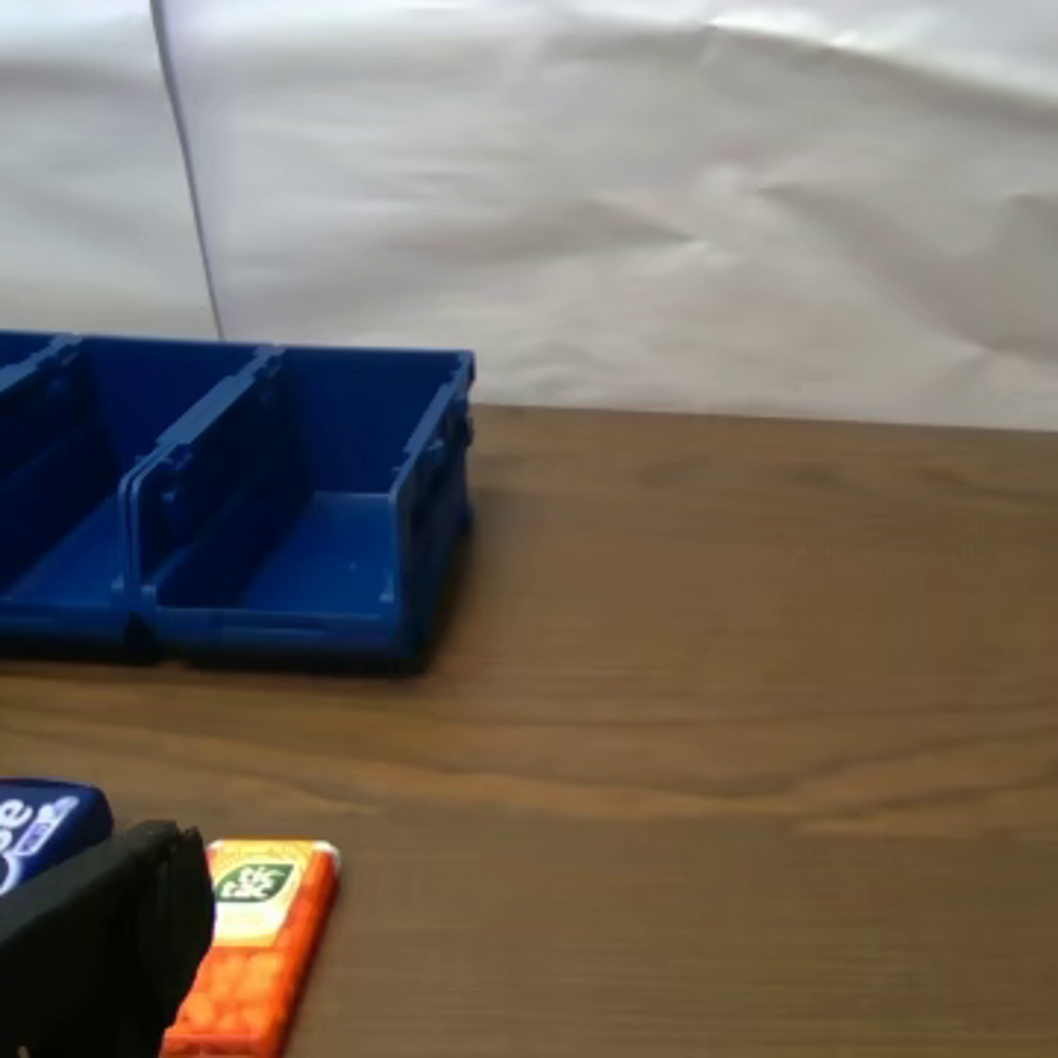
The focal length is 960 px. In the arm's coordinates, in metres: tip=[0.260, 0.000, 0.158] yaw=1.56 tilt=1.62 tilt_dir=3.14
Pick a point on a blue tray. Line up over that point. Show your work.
Blue tray: at (442, 504)
Spot straight below the gripper: below the image
Offset right in the image ≈ -0.109 m
Offset up in the image ≈ 0.275 m
Image right, in the arm's axes = (cos(yaw), sin(yaw)) = (cos(1.56), sin(1.56)) = (0.011, 1.000)
Image up, in the arm's axes = (-sin(yaw), cos(yaw)) = (-1.000, 0.011)
Move = offset right × image right + offset up × image up = -0.109 × (0.011, 1.000) + 0.275 × (-1.000, 0.011) = (-0.276, -0.106) m
Target = tip + move = (0.260, 0.000) + (-0.276, -0.106) = (-0.016, -0.106) m
Distance to move = √((-0.276)² + (-0.106)²) = 0.296 m
Lined up before moving (within 0.02 m)? 0.296 ≥ 0.02, so no
